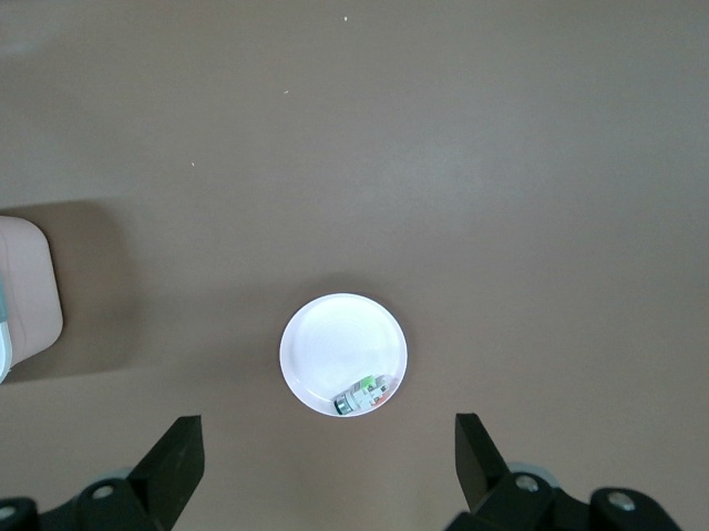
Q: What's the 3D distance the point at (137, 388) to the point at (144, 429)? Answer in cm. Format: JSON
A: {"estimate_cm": 6.6}
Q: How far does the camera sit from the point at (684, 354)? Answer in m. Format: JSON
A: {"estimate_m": 0.629}
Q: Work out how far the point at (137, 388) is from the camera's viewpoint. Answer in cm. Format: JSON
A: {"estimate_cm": 64.8}
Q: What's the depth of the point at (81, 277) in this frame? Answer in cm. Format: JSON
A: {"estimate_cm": 63.0}
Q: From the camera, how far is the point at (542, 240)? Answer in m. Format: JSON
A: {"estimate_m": 0.614}
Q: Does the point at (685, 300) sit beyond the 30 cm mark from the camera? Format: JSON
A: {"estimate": true}
